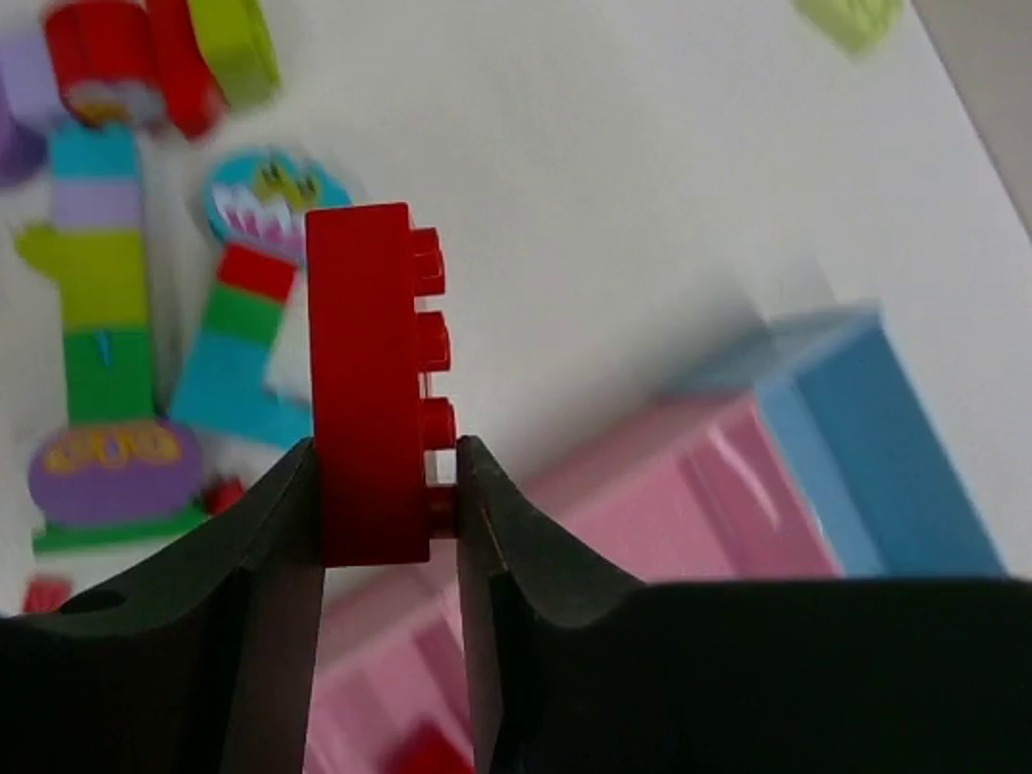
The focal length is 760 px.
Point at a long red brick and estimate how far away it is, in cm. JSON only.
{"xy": [372, 372], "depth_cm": 13.3}
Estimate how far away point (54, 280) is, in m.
0.294
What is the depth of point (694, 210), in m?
0.389
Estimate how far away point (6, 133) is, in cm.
28.5
